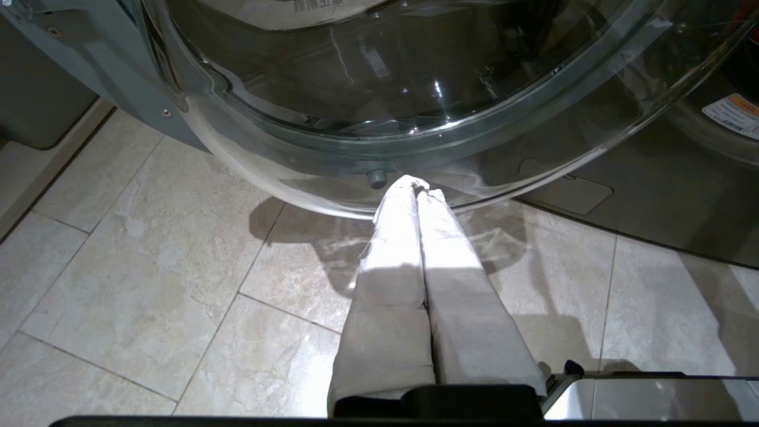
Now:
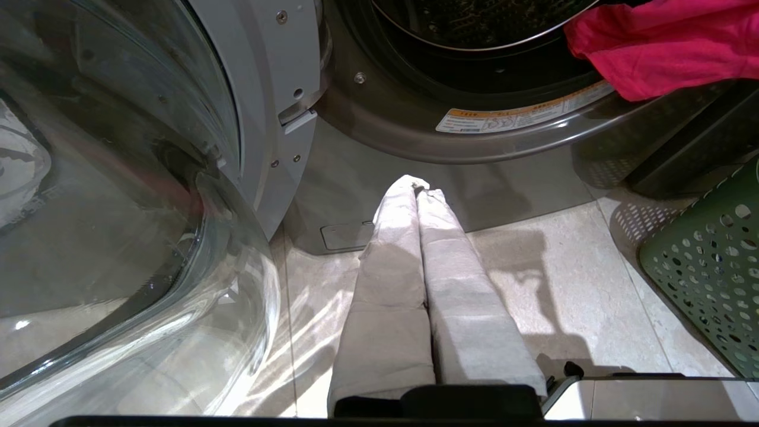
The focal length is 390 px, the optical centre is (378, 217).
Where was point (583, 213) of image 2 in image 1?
hidden
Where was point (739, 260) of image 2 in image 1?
out of view
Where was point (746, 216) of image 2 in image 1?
out of view
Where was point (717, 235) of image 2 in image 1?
out of view
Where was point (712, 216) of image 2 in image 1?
out of view
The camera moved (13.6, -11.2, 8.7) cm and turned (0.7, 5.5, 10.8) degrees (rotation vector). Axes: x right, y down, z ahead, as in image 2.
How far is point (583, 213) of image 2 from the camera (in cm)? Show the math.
Same point in image 1: hidden, so can't triangulate
Depth by eye ≈ 81.3 cm
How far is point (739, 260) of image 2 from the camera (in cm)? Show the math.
Same point in image 1: out of view, so can't triangulate
Depth by eye ≈ 55.3 cm
